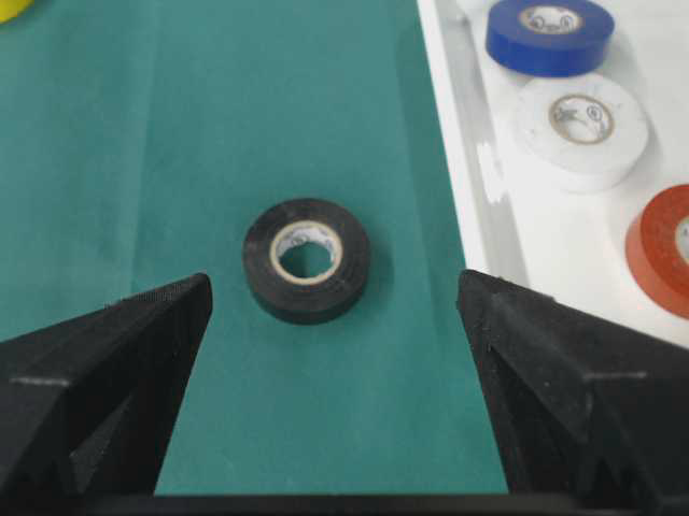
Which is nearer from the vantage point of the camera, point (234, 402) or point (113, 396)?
point (113, 396)

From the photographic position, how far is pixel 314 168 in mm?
411

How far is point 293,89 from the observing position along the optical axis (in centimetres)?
43.9

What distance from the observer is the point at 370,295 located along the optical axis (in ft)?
1.222

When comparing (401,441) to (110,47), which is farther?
(110,47)

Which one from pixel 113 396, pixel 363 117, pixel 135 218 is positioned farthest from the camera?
pixel 363 117

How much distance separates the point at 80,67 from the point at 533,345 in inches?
16.23

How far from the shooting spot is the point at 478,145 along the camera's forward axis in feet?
1.369

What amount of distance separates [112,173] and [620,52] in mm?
330

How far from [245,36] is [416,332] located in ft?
0.768

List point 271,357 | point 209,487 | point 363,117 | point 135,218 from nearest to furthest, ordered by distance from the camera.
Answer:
point 209,487 → point 271,357 → point 135,218 → point 363,117

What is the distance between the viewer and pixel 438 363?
1.164 feet

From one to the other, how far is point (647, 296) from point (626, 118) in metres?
0.107

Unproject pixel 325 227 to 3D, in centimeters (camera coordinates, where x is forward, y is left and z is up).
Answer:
(37.5, 0.8, 2.2)

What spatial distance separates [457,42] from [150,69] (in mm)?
198

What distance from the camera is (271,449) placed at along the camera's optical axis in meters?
0.333

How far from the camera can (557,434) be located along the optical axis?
12.1cm

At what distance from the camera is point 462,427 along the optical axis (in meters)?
0.340

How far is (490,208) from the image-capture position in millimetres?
396

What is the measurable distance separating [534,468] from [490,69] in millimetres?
371

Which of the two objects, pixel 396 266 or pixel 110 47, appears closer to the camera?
pixel 396 266

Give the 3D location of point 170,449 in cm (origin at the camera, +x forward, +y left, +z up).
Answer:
(33.1, 8.1, -8.6)

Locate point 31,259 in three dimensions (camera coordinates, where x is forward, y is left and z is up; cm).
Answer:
(37.8, 16.7, 0.5)
